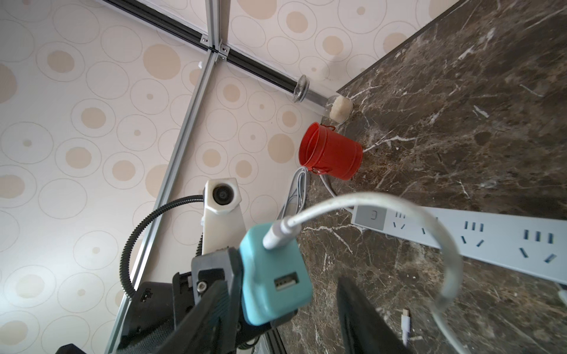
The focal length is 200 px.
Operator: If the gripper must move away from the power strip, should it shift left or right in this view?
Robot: Left
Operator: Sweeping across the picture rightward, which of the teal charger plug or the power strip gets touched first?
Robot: The teal charger plug
